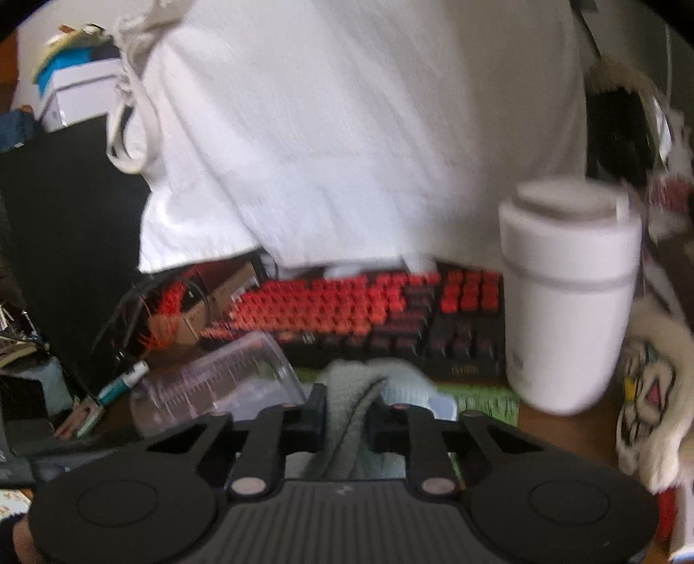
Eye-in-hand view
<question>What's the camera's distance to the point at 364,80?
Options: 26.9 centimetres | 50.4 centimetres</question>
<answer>26.9 centimetres</answer>
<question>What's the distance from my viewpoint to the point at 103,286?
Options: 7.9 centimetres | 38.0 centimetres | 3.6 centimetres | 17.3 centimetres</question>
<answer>38.0 centimetres</answer>
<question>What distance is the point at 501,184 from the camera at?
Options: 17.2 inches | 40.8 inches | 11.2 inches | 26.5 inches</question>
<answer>11.2 inches</answer>
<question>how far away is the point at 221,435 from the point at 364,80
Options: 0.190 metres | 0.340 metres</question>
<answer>0.340 metres</answer>
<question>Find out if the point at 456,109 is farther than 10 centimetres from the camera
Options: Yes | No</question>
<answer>Yes</answer>
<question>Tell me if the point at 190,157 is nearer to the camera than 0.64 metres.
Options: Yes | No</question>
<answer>Yes</answer>
